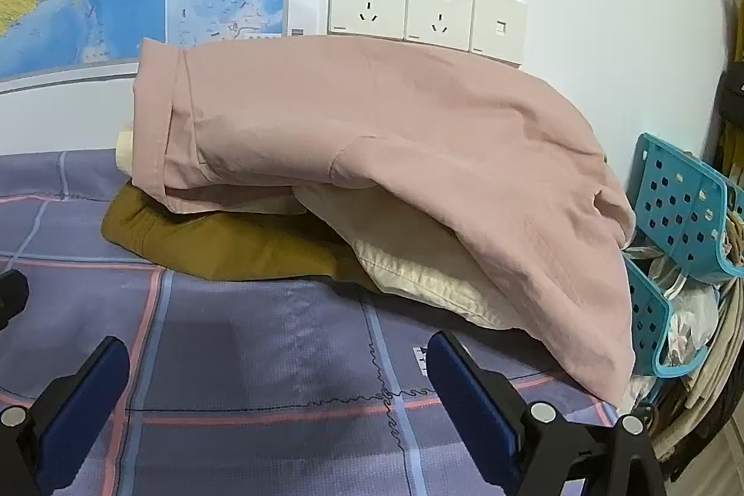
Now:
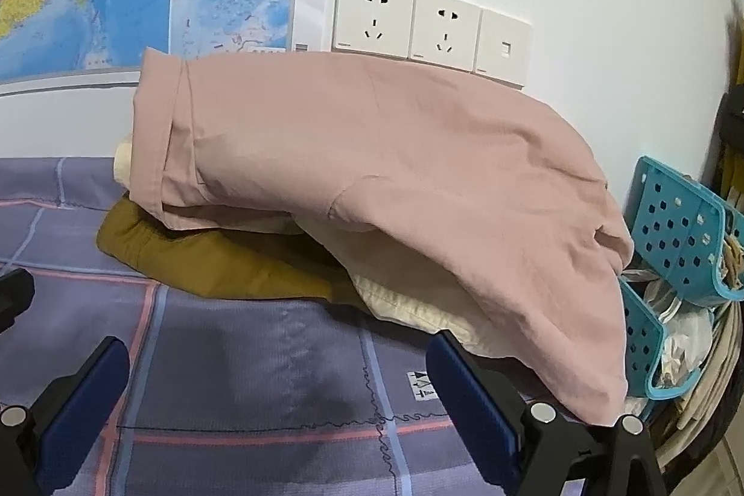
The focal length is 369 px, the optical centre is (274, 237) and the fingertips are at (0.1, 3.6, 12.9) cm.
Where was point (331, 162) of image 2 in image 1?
[330, 128]
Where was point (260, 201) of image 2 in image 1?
[261, 170]
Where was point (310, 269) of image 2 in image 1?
[313, 247]
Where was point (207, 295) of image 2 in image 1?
[212, 278]
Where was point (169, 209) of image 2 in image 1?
[172, 192]
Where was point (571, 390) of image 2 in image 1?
[576, 357]
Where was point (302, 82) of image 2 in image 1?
[298, 63]
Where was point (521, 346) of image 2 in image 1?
[525, 311]
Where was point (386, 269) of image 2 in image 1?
[388, 238]
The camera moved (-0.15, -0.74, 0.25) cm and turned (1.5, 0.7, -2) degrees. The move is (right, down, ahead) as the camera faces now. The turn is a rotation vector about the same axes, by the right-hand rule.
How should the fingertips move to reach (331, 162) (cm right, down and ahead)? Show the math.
Same point in image 1: (330, 128)
Lens distortion: too large to triangulate
Depth ≈ 22.0 cm
Right of the camera = (x - centre x) * depth / focal length = (331 - 274) * 22.0 / 369 = 3.4 cm
Down from the camera = (y - centre y) * depth / focal length = (162 - 237) * 22.0 / 369 = -4.5 cm
Offset = (right, down, depth) - fingertips = (3.4, -4.5, 22.0) - (0.1, 3.6, 12.9) = (3.3, -8.1, 9.1) cm
Between the fingers? no
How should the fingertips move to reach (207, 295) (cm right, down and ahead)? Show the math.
Same point in image 1: (212, 278)
Lens distortion: small
With the camera's turn undone = (212, 278) rotated by (-1.5, -0.7, 2) degrees = (206, 286)
Disparity in y = 286 - 295 = -9 px, too small to triangulate
Depth ≈ 28.7 cm
Right of the camera ≈ -5.3 cm
Down from the camera ≈ 4.7 cm
Offset = (right, down, depth) - fingertips = (-5.3, 4.7, 28.7) - (0.1, 3.6, 12.9) = (-5.4, 1.1, 15.8) cm
Between the fingers? no
